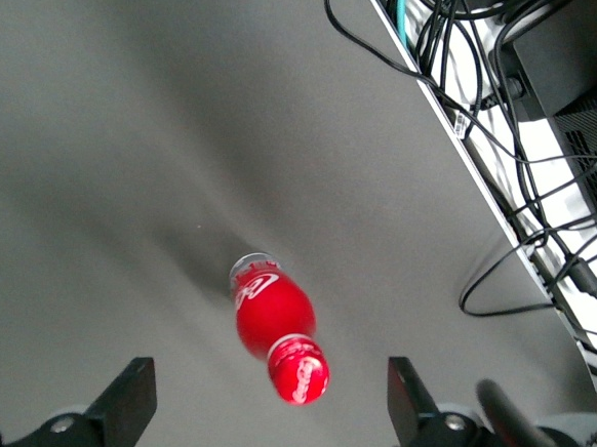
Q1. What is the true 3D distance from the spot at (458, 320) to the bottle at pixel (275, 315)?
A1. around 10.5 in

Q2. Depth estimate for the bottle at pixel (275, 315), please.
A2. around 8.9 in

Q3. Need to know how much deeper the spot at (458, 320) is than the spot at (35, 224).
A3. around 4.1 in

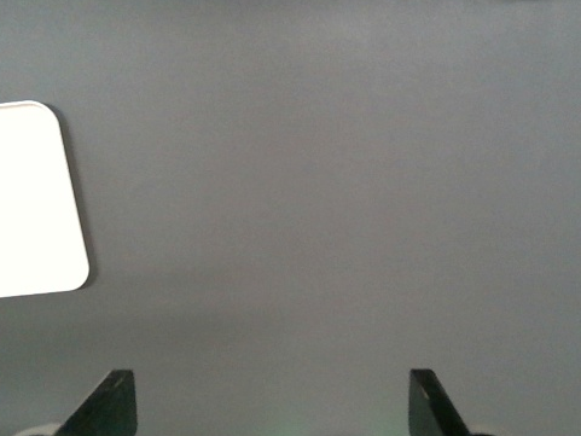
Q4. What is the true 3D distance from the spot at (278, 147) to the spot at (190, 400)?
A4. around 16.0 in

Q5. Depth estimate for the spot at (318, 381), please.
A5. around 27.9 in

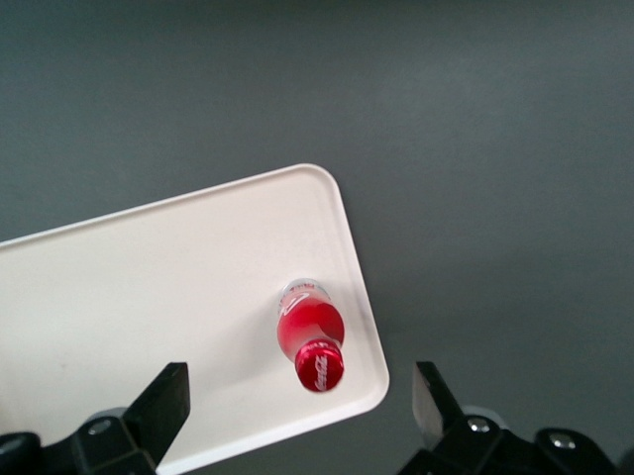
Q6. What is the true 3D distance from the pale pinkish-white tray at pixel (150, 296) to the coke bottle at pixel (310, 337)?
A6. around 8.5 in

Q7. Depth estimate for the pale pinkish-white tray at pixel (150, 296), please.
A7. around 14.8 in

